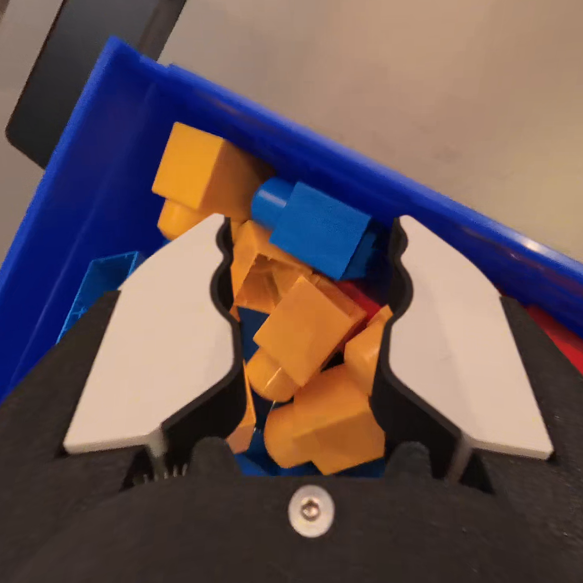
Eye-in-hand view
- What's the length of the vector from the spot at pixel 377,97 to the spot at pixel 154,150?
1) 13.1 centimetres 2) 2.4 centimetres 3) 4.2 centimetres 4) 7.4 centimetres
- 1)
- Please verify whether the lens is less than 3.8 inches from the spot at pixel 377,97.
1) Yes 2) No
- 2)
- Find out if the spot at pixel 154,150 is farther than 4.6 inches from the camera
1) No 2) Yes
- 2)
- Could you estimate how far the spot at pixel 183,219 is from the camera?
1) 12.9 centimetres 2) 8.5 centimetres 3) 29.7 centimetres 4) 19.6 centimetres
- 4)
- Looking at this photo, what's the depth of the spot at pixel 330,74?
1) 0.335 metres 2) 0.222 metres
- 2)
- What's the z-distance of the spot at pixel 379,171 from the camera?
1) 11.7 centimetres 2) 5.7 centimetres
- 1)
